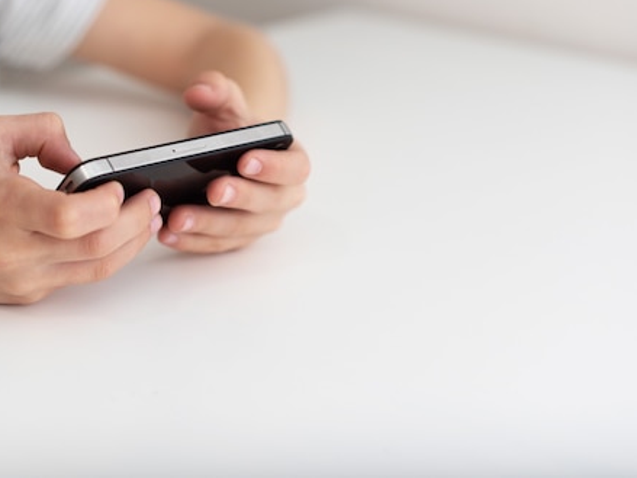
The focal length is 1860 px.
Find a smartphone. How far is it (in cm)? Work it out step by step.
Pixel: (177, 164)
Edges: (58, 188), (293, 138)
Span in the image = √((293 - 58)² + (188 - 138)²) = 240 px
True span ≈ 11.2 cm
Distance = focal length × true span / span in the image = 1860 × 11.2 / 240 = 86.8 cm
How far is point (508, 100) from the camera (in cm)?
113.8
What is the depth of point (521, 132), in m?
1.08
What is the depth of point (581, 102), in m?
1.13
